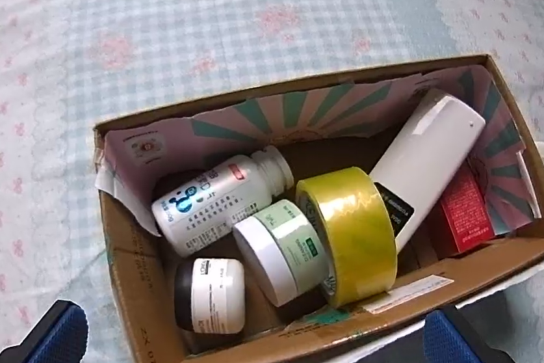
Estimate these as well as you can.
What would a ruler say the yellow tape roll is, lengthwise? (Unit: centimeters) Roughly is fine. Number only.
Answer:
9
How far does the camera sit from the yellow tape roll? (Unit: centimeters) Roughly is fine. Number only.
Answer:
25
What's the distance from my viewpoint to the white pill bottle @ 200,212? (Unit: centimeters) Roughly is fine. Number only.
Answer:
29
